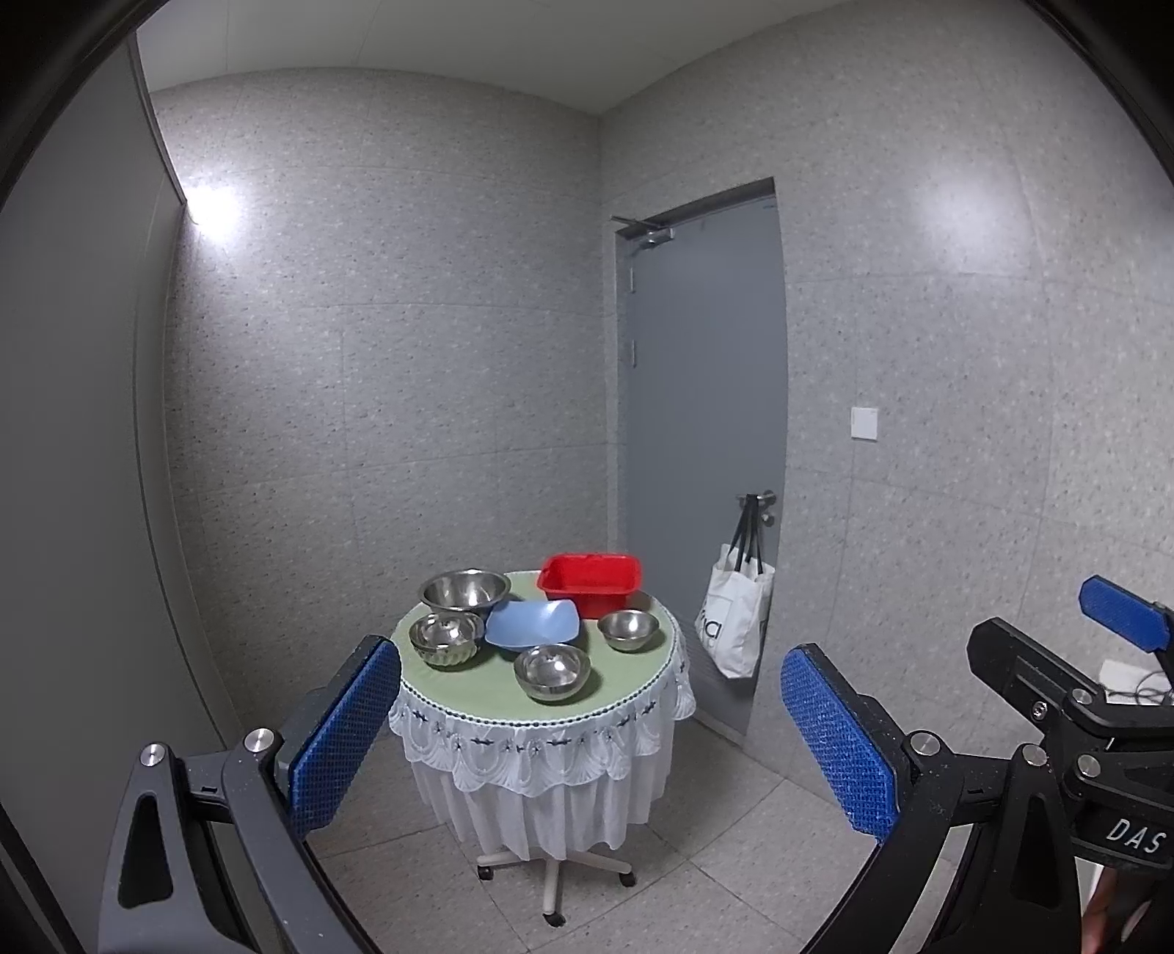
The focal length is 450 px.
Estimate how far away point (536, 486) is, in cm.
193.8
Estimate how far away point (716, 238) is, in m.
1.416
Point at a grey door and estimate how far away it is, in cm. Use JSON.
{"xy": [705, 456], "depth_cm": 168.7}
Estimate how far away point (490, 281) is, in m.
1.612
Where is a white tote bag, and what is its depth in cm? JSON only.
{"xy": [736, 617], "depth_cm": 143.4}
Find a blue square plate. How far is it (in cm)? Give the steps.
Position in the image: (533, 624)
Edges: (485, 625), (580, 625)
Span in the image = 580 − 485 = 95 px
True span ≈ 18.3 cm
Depth = focal length × true span ÷ span in the image = 450 × 18.3 ÷ 95 = 86.7 cm
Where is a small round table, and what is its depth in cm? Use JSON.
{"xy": [470, 696], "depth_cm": 70.0}
